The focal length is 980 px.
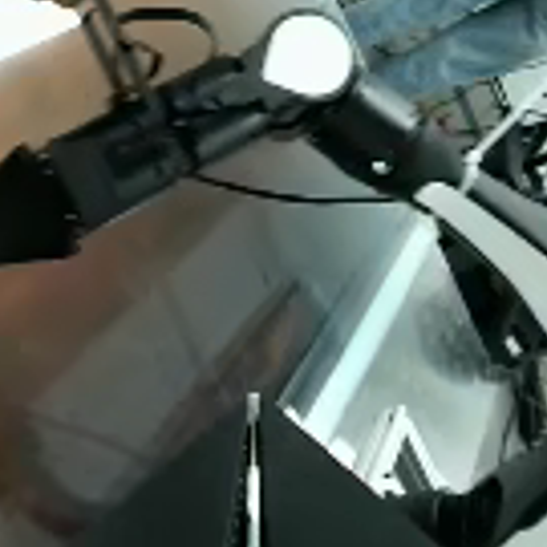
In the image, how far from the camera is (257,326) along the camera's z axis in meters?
0.850

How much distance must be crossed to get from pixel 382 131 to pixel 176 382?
0.254 meters

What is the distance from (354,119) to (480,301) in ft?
5.387

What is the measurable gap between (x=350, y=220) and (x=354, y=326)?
13.0 centimetres

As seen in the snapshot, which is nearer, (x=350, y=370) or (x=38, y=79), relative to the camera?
(x=38, y=79)

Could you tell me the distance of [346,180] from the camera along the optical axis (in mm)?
1090

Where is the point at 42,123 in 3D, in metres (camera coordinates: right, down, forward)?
(-0.159, -0.104, 0.669)

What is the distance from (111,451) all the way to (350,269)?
46.0cm

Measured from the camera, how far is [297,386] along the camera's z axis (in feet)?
2.911

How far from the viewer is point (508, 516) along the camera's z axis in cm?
75.3

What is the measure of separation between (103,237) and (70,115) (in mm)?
91

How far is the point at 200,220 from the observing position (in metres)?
0.814

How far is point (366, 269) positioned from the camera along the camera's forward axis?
1083 mm

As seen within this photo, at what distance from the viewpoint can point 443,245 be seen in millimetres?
2239

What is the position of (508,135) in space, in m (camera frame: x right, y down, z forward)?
(0.523, -0.307, 2.184)

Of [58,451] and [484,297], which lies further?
[484,297]

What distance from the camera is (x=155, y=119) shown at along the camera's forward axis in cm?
52.9

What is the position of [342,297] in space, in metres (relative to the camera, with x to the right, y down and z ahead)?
(0.071, 0.025, 1.010)

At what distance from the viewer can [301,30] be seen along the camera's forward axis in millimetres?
547

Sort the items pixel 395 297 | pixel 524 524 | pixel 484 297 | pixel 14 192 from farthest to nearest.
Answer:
pixel 484 297 → pixel 395 297 → pixel 524 524 → pixel 14 192

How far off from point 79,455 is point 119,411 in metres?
0.055

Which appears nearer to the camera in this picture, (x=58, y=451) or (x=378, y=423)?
(x=58, y=451)

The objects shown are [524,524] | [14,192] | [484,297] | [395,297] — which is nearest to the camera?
[14,192]
